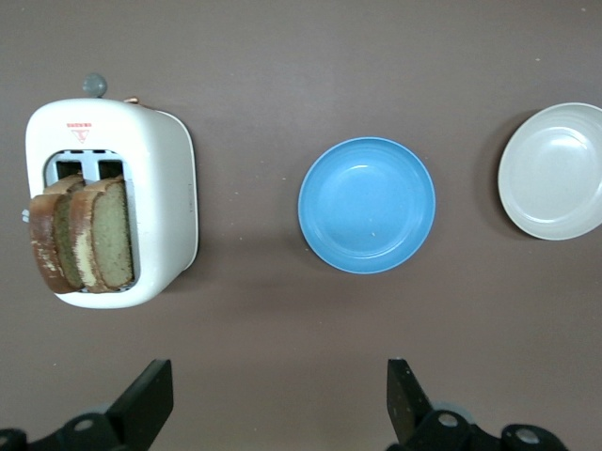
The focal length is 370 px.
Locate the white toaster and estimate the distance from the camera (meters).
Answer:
[165,216], 0.398 meters

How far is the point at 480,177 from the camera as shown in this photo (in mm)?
546

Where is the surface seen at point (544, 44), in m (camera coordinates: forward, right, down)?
(0.514, 0.341, -0.263)

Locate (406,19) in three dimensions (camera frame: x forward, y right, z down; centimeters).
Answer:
(50.0, 14.2, -29.1)

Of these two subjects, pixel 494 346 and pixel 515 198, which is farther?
pixel 494 346

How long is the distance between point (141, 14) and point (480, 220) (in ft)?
1.860

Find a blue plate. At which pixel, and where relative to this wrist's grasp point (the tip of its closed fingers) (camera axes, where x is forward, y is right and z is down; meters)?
(366,205), offset (0.377, 0.103, -0.098)

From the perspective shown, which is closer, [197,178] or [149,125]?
[149,125]

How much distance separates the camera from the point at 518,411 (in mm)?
629

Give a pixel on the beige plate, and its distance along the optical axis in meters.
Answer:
(555, 171), 0.536 meters

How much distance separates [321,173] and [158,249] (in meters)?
0.246

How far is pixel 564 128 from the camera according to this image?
527 mm

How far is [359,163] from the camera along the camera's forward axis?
0.527m

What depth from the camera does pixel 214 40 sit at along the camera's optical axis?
0.496 meters

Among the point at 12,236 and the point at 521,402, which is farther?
the point at 521,402

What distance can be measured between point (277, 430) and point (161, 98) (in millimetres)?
560

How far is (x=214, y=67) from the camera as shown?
1.646 ft

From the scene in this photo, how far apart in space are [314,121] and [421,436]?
47.4 centimetres

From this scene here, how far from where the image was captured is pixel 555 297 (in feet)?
1.934

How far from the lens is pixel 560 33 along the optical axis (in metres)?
0.512
